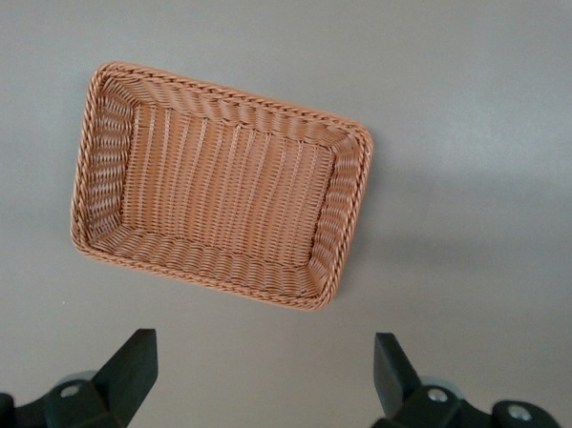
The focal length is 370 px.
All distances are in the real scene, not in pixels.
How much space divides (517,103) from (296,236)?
0.346 meters

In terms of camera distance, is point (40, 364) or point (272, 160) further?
point (40, 364)

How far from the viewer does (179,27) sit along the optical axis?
477mm

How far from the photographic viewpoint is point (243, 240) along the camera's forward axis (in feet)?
1.723

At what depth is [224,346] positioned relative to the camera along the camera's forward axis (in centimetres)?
55.5

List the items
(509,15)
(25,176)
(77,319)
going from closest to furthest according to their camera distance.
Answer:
(509,15) → (25,176) → (77,319)

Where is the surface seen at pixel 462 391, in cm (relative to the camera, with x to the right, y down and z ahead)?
(27.2, 27.3, 56.2)

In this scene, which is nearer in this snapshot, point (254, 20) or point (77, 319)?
point (254, 20)

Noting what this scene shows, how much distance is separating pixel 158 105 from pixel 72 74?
12.1 centimetres

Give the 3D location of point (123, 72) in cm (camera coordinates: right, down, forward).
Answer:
(-19.1, -16.6, 43.3)

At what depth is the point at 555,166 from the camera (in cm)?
50.1

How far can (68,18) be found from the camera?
47.7cm

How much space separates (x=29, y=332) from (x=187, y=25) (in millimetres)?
502

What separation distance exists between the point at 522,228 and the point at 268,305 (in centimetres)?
37.9

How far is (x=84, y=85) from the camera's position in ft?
1.612

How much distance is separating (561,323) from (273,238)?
0.445 metres

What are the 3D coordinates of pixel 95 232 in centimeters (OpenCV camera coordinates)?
(-25.0, 2.4, 48.4)

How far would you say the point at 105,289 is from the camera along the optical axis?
1.778ft

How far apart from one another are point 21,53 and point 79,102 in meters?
0.094

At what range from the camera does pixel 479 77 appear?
0.481 metres

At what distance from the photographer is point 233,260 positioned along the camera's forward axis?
515mm

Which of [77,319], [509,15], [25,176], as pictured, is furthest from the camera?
[77,319]

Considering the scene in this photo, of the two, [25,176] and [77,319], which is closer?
[25,176]
